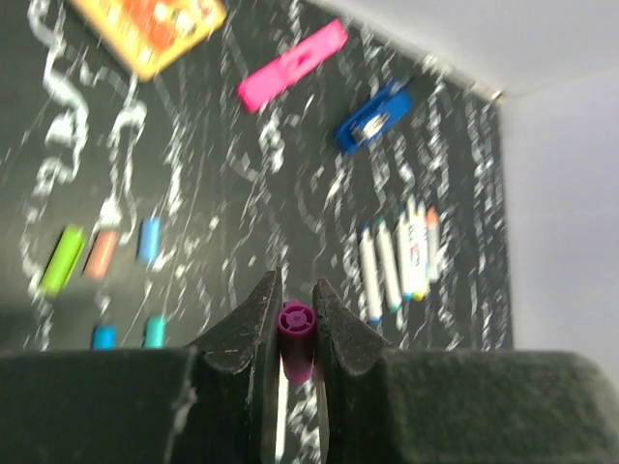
[request] Now determine: the blue clip at (372, 118) or the loose caps at (102, 256), which is farther from the camera?
[reply] The blue clip, I'd say.
[request] How long would a straight line from the blue clip at (372, 118) to the purple cap at (296, 333) be? Answer in centimeters.
[reply] approx 33.9 cm
[request] Please tell me whether the purple cap at (296, 333) or the point at (468, 332) is farther from the camera.
[reply] The farther one is the point at (468, 332).
